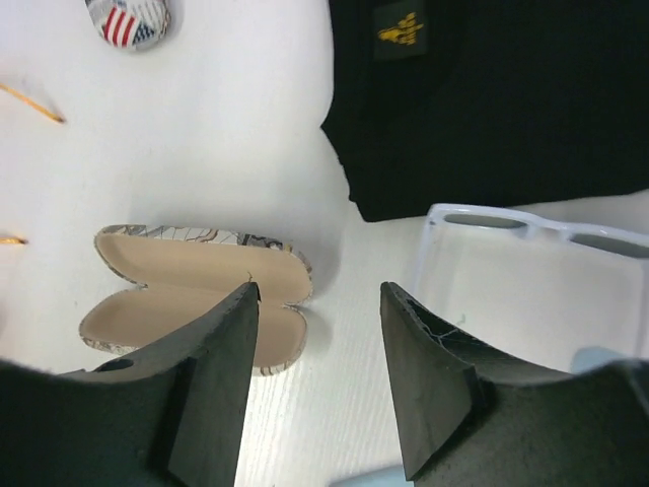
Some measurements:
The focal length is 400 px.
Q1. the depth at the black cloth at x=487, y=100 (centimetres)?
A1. About 26.0 centimetres

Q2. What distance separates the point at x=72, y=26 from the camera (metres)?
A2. About 0.360 metres

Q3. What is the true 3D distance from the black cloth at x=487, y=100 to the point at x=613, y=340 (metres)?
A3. About 0.173 metres

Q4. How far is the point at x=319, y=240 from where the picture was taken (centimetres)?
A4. About 29.2 centimetres

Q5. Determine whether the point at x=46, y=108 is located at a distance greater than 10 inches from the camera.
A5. Yes

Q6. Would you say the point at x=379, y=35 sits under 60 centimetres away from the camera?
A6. Yes

